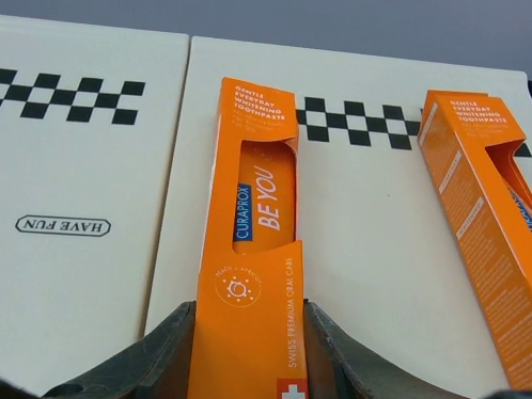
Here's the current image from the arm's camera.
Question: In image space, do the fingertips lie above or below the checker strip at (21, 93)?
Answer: below

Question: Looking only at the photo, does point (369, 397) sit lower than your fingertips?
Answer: yes

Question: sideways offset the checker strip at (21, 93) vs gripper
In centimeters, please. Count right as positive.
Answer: -12.7

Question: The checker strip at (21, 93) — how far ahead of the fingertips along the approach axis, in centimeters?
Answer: 13.5

